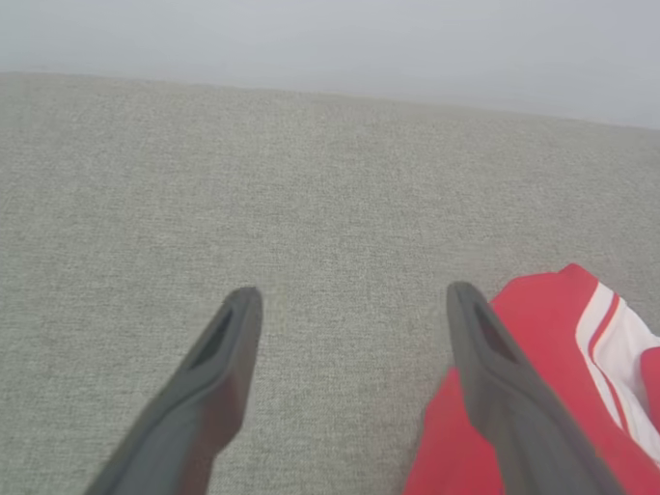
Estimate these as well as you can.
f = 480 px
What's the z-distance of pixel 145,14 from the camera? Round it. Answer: 54 centimetres.
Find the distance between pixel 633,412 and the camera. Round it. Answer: Its depth is about 18 centimetres.
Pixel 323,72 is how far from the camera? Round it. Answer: It's roughly 58 centimetres from the lens.
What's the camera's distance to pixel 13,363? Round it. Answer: Somewhere near 22 centimetres.
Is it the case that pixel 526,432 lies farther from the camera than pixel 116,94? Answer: No.
